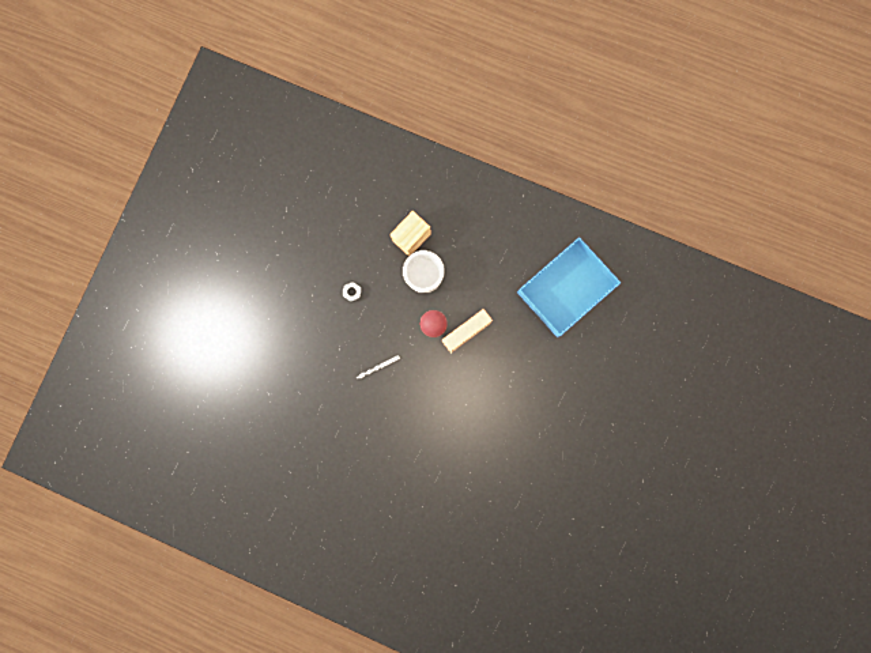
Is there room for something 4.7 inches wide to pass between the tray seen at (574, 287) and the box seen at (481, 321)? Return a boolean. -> False
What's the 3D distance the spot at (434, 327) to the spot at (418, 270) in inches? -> 4.2 inches.
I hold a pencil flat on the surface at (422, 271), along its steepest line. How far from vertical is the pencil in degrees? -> 90°.
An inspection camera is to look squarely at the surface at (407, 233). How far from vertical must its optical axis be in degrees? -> 0°.
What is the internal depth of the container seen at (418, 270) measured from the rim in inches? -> 1.5 inches.
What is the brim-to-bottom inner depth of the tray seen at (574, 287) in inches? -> 1.0 inches.
